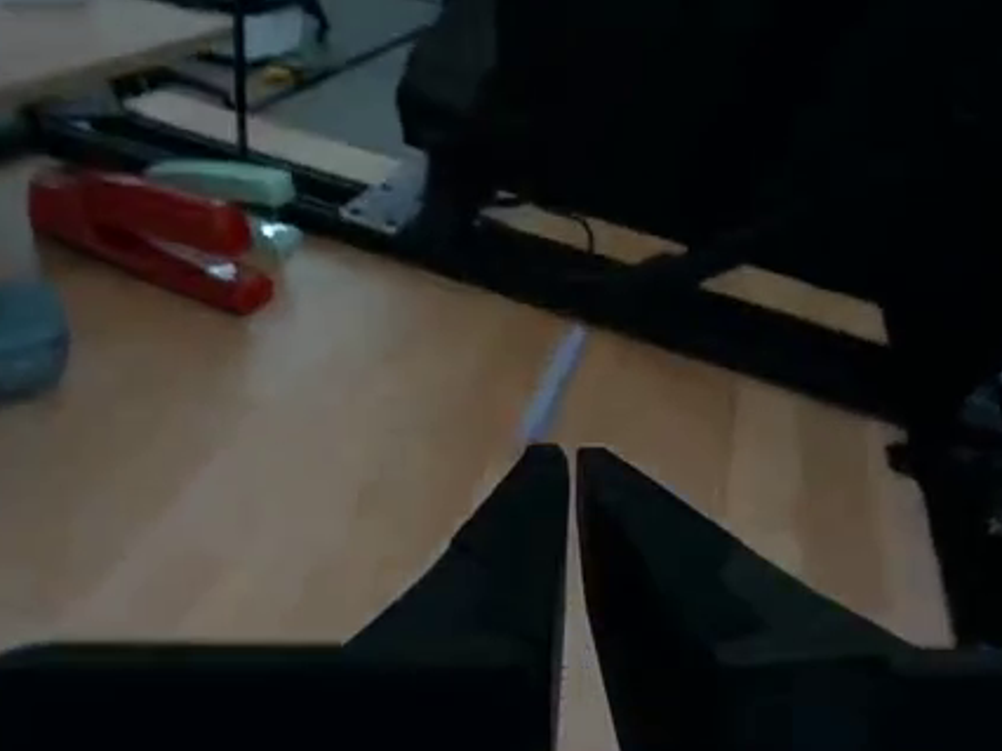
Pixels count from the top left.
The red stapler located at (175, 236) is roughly 6.4 cm across.
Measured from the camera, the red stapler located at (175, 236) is 49.7 cm away.
